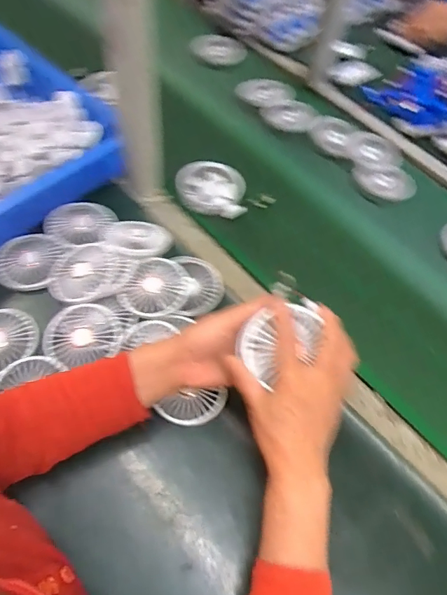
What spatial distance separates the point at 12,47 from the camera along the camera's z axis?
0.72 metres

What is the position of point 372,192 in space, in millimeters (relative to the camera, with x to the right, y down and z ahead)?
(252, -177, 742)

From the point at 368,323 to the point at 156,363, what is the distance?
0.35 m

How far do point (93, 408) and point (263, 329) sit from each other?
0.19 meters

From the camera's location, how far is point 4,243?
592 millimetres

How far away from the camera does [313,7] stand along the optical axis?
974 millimetres

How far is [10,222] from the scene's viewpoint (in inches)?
22.42

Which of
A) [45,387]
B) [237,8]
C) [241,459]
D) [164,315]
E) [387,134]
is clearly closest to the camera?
[45,387]

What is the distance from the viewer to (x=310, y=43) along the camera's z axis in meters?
0.93

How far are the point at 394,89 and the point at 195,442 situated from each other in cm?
76.8

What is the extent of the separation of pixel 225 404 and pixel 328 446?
0.15 metres

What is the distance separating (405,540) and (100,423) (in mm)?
343

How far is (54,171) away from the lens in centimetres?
57.6

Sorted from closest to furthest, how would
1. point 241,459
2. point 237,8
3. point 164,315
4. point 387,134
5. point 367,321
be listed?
1. point 241,459
2. point 164,315
3. point 367,321
4. point 387,134
5. point 237,8

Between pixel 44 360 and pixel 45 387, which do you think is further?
pixel 44 360

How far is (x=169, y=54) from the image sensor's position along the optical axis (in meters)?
1.07

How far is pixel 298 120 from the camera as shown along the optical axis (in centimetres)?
81.3

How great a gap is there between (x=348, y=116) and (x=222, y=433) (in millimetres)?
662

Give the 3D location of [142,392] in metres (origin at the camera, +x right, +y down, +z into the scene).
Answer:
(-0.082, 0.097, 0.446)

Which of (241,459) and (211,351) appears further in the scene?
(241,459)

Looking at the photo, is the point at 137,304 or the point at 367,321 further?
the point at 367,321

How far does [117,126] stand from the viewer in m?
0.69

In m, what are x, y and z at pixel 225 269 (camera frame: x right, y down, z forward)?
(0.004, -0.041, 0.652)
